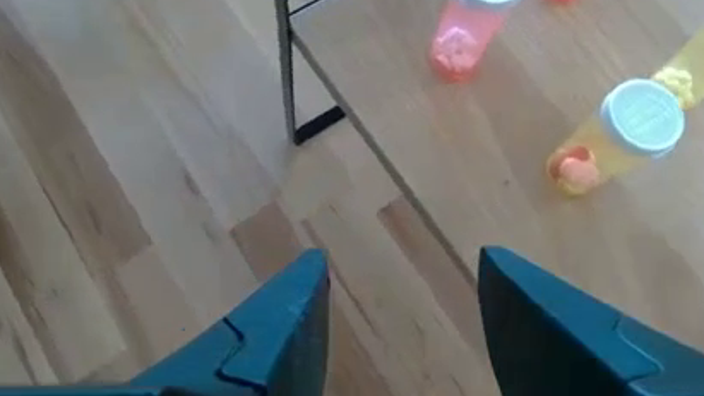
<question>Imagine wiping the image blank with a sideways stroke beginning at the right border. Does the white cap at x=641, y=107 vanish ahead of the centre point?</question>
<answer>Yes.</answer>
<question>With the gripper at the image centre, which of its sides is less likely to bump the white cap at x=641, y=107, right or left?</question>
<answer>Left.</answer>
